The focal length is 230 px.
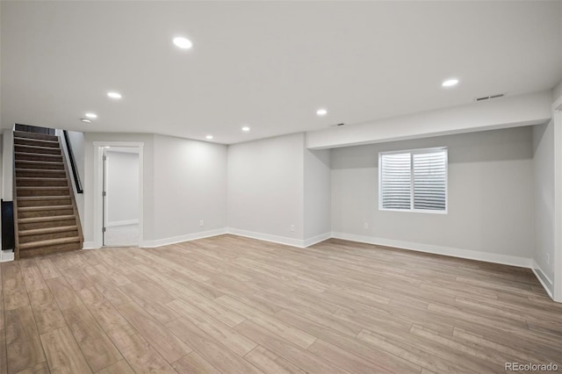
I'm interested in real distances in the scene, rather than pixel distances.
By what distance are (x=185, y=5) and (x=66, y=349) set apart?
273 centimetres

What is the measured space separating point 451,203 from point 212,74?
15.0ft

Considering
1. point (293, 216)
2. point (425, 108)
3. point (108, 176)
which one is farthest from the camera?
point (108, 176)

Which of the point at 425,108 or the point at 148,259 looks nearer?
the point at 425,108

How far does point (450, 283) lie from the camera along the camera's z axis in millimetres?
3146

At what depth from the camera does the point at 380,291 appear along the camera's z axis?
292cm

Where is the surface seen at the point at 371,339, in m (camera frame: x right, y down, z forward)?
(0.78, 1.31, 2.01)

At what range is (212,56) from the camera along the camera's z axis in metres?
2.06

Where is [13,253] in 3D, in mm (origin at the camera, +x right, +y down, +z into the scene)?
(-4866, 1207, 4238)

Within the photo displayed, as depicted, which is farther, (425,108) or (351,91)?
(425,108)

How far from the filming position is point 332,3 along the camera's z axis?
1451 mm

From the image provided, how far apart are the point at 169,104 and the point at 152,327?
9.03 feet

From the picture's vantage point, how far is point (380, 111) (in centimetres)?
363

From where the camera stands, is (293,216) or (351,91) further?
(293,216)

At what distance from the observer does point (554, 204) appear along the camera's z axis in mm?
2680

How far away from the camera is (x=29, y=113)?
363cm

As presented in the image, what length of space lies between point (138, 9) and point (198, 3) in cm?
41

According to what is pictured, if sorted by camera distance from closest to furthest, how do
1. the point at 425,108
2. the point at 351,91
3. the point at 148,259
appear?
the point at 351,91 → the point at 425,108 → the point at 148,259

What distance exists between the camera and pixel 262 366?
170 cm

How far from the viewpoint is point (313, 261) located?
4.08m

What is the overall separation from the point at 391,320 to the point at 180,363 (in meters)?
1.92

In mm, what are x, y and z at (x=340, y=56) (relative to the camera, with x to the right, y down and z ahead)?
(527, -1159, 2070)

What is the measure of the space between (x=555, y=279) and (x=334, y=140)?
354 cm
